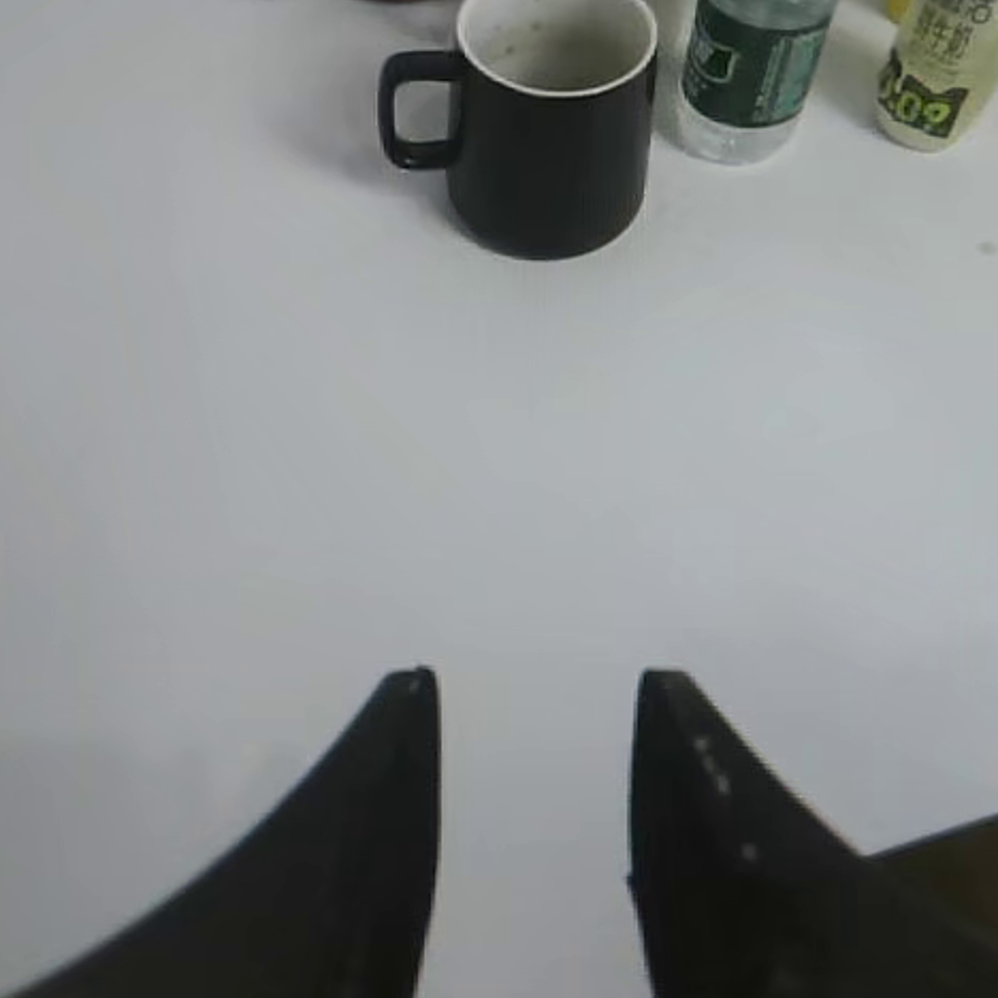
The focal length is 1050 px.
Operator: How far off is the handle from the fingertips in each gripper direction?
A) right by 1.6 inches, down by 2.9 inches, forward by 13.7 inches
B) left by 1.6 inches, up by 2.9 inches, forward by 13.7 inches
C) left by 1.6 inches, down by 2.9 inches, forward by 13.7 inches
D) right by 1.6 inches, up by 2.9 inches, forward by 13.7 inches
Robot: B
Operator: How far off is the cup from the fingertips in each gripper direction?
A) right by 0.4 inches, down by 2.8 inches, forward by 15.1 inches
B) right by 0.4 inches, up by 2.8 inches, forward by 15.1 inches
Robot: B
